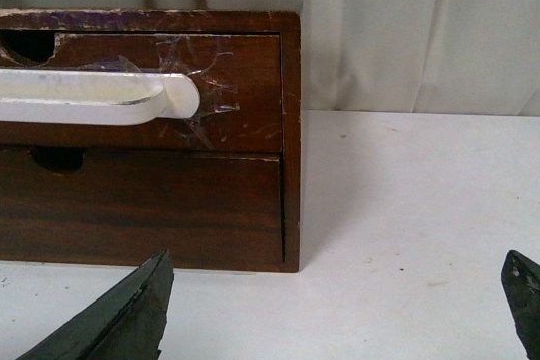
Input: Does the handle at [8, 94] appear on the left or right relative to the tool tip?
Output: left
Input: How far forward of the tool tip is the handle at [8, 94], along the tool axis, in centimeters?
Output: approximately 16.3 cm
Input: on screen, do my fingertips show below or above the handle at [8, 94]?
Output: below
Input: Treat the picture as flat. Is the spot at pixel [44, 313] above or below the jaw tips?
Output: below
